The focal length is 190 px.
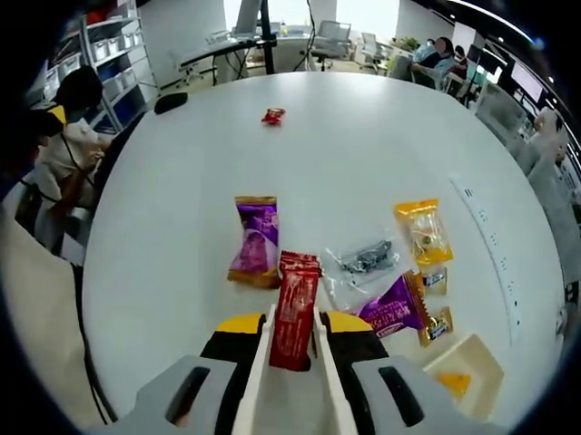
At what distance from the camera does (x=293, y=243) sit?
0.169 meters

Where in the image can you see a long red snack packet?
(296, 304)

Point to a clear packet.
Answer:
(368,258)

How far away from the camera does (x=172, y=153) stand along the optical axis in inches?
9.52

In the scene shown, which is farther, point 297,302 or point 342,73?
point 342,73

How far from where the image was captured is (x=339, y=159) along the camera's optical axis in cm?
22.3

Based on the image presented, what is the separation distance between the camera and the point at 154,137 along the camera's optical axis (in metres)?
0.277

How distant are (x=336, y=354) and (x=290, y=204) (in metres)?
0.147

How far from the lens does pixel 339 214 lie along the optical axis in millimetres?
183

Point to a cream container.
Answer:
[467,362]

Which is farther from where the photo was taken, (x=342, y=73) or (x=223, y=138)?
(x=342, y=73)

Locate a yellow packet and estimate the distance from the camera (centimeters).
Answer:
(422,231), 15.4 centimeters

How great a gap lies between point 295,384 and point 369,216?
16.8 centimetres

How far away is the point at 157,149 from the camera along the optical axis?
252 millimetres

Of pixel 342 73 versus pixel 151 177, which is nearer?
pixel 151 177

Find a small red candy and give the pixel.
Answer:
(272, 115)

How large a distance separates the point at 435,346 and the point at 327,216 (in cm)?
17.1

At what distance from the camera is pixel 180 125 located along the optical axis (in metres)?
0.286

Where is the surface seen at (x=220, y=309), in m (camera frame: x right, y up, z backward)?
(-0.061, -0.071, -0.140)

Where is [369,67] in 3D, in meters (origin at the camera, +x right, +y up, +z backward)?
(1.613, 3.316, -2.818)

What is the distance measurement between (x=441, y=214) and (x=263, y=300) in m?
0.220

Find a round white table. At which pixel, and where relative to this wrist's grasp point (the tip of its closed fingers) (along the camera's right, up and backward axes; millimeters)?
[363, 154], offset (80, 146, -101)

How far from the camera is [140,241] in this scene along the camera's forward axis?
169 millimetres
